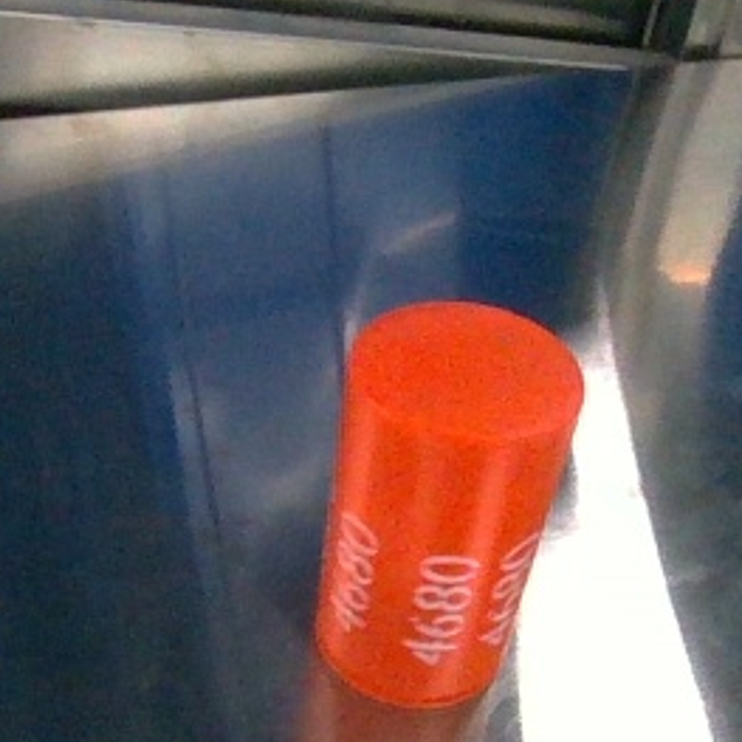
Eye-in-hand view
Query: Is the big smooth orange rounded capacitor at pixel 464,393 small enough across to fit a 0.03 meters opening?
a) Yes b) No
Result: b)
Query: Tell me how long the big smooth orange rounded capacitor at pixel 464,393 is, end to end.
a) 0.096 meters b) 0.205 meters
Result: a)
